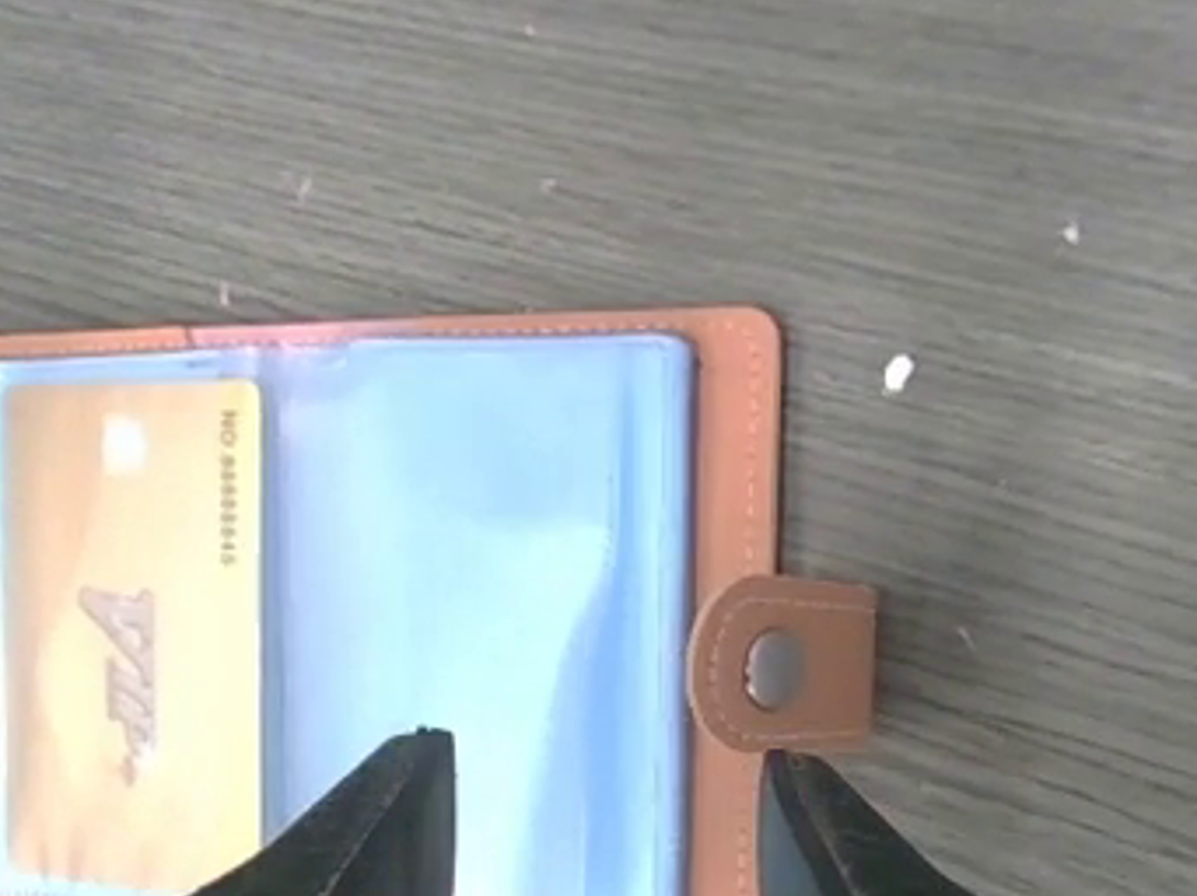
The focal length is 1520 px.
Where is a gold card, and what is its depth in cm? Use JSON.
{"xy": [134, 460], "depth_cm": 25.2}
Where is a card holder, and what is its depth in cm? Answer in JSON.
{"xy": [516, 488], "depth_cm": 22.6}
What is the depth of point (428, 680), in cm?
23.3
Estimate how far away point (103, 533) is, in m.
0.26
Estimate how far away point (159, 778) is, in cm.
25.4
